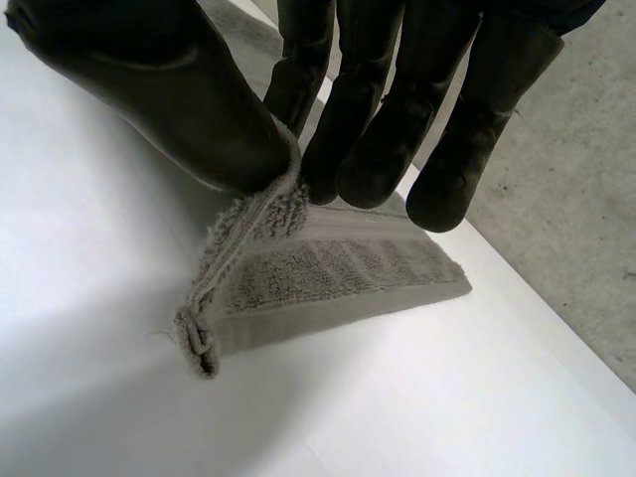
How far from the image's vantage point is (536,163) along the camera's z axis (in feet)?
1.908

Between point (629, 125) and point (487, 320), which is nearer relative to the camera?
point (487, 320)

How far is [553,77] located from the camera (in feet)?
1.833

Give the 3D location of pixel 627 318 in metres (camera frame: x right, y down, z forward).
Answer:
(0.431, 0.115, 0.534)

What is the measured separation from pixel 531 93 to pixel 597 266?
10.56 inches

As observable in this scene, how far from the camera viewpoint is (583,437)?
1.141 ft

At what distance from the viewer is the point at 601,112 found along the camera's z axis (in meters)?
0.530

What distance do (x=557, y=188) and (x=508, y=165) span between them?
0.077 metres

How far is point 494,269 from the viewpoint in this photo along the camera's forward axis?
541mm

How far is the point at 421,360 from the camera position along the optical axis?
0.269 meters

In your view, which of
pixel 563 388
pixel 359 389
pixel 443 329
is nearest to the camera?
pixel 359 389

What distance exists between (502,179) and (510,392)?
1.259 feet

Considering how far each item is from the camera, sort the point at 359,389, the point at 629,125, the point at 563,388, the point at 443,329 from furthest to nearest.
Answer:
the point at 629,125, the point at 563,388, the point at 443,329, the point at 359,389

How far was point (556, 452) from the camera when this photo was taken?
0.302m

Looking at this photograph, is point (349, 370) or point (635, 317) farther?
point (635, 317)

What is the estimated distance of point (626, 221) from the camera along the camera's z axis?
1.723ft

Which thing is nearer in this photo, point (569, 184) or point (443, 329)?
point (443, 329)

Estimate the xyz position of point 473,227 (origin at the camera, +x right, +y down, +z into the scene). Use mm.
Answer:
(261, -13, 641)

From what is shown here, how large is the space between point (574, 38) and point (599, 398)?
0.472 m

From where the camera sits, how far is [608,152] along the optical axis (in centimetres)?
53.0

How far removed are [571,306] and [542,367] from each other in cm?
22.4

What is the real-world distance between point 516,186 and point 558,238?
0.099 metres

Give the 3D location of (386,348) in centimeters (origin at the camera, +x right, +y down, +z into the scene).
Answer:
(4.6, 7.3, 25.3)
